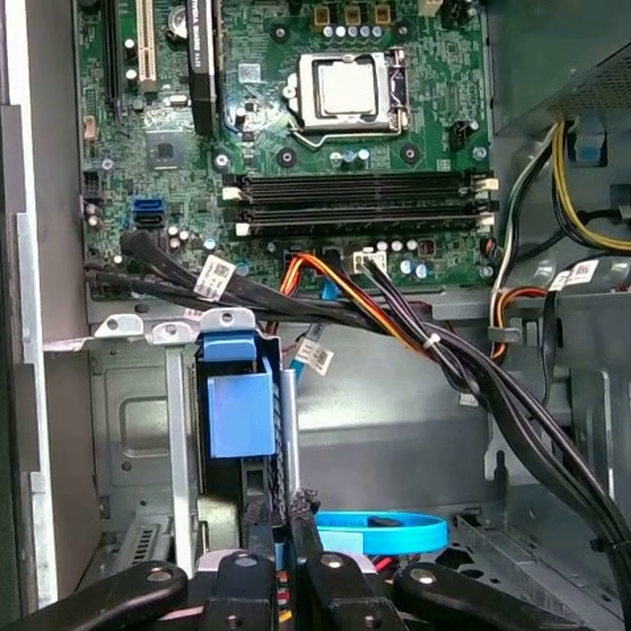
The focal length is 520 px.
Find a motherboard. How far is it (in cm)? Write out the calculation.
Position in the image: (257, 132)
Opposite edges: (82, 144), (487, 144)
Apparent size = 487 − 82 = 405 px
Actual size ≈ 24.4 cm
Depth = focal length × actual size ÷ apparent size = 520 × 24.4 ÷ 405 = 31.3 cm
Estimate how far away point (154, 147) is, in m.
0.303
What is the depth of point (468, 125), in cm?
30.7
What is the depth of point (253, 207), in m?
0.302
